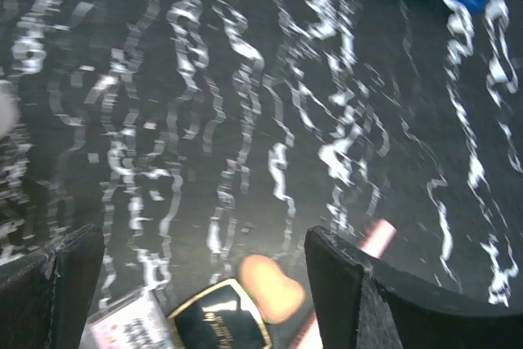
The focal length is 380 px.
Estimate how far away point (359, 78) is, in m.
0.369
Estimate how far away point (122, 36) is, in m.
0.385
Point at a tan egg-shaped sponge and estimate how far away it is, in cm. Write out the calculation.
Pixel: (274, 290)
Opposite edges: (242, 261), (293, 313)
Size in pixels = √((293 - 242)² + (313 - 261)²) = 73 px
Physical size ≈ 5.6 cm
Depth = focal length × physical size / size in pixels = 380 × 5.6 / 73 = 29.2 cm
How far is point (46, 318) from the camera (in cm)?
10.0
